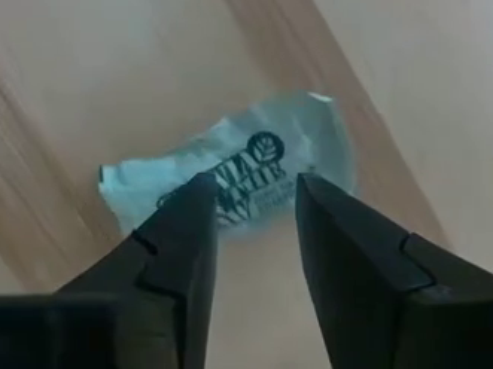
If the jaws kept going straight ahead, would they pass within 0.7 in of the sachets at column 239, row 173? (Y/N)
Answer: Y.
